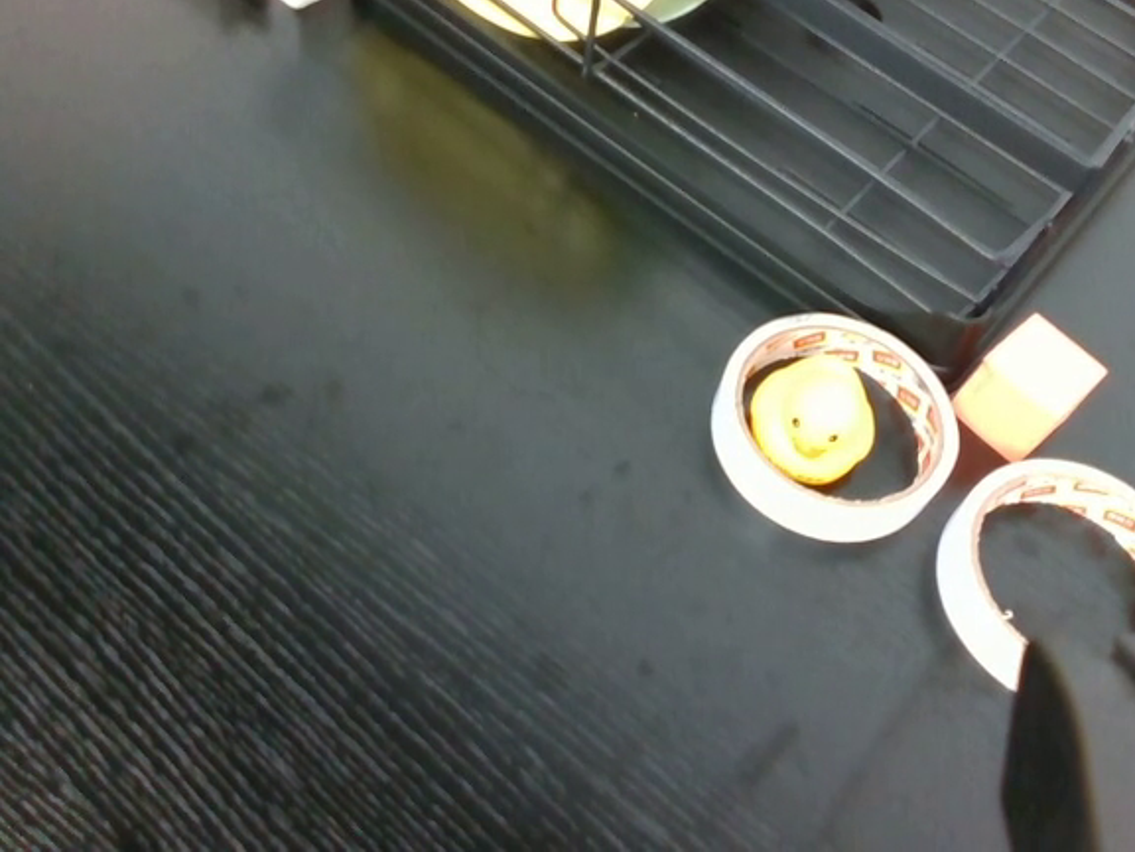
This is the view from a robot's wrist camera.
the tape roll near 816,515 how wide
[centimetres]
About 9.1 cm

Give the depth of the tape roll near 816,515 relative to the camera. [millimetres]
About 436 mm

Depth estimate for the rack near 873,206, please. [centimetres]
About 52.0 cm

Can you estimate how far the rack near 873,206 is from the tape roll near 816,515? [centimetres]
About 15.6 cm

